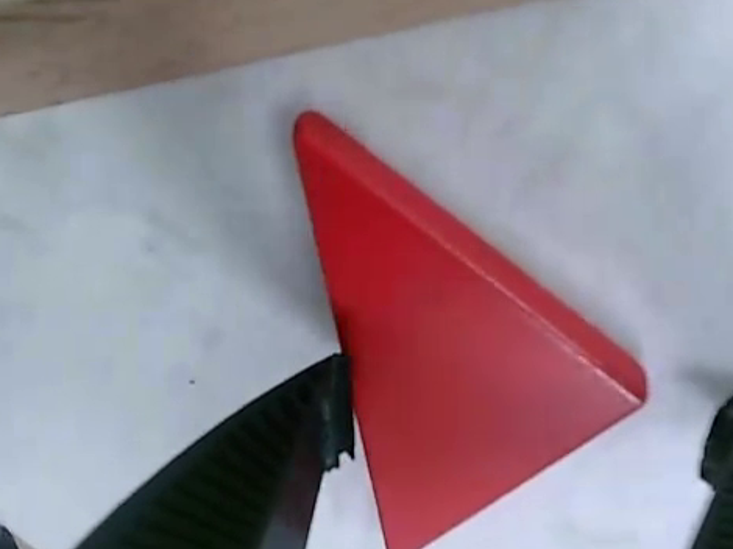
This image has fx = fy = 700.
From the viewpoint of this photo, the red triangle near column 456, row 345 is 120 millimeters away.
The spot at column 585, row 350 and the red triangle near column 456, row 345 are 21 millimeters apart.
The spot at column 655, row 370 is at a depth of 121 millimeters.
